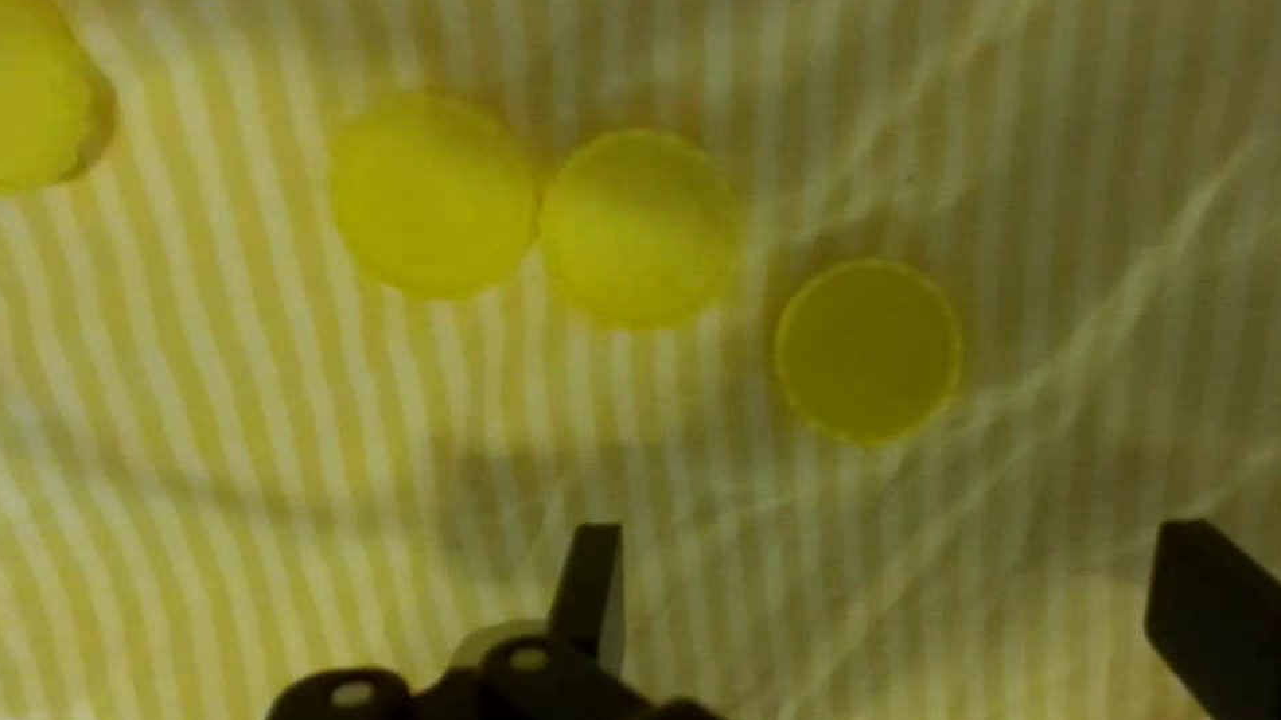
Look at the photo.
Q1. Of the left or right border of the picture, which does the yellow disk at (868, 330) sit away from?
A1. left

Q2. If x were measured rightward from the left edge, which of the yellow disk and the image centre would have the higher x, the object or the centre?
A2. the object

